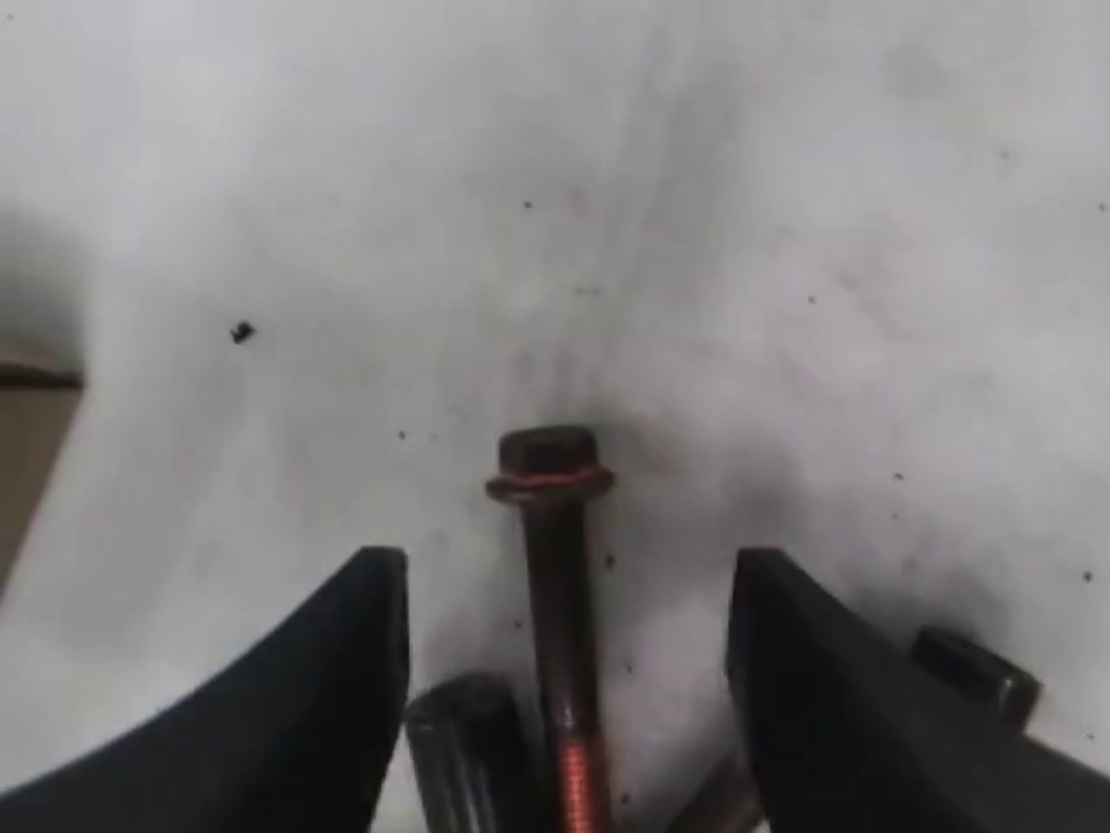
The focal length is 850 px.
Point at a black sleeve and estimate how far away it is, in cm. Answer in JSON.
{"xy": [463, 752], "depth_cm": 12.2}
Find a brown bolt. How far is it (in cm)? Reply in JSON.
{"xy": [555, 575], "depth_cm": 13.4}
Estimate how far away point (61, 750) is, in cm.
15.3
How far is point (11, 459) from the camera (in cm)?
13.9
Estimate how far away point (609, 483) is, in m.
0.138
